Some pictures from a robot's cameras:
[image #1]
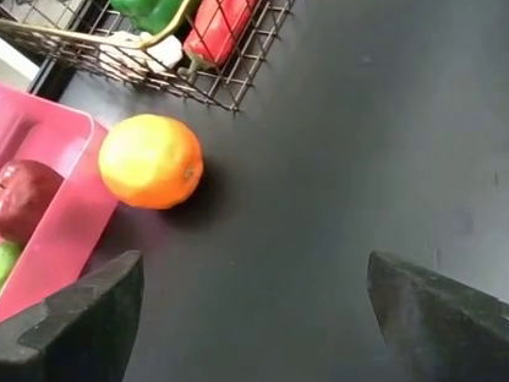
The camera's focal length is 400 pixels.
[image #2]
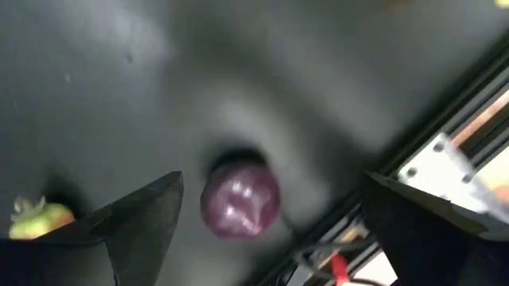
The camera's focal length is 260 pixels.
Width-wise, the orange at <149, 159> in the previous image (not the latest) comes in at 7.5 cm.
